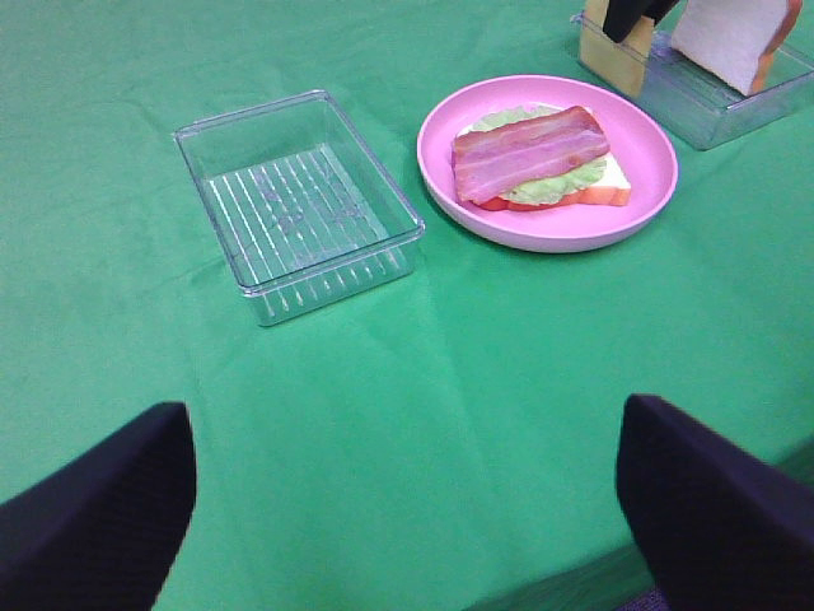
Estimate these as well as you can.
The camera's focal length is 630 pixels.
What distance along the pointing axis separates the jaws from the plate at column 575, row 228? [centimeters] about 37.5cm
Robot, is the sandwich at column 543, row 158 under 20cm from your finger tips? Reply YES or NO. NO
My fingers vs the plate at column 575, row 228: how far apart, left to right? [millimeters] right by 141mm
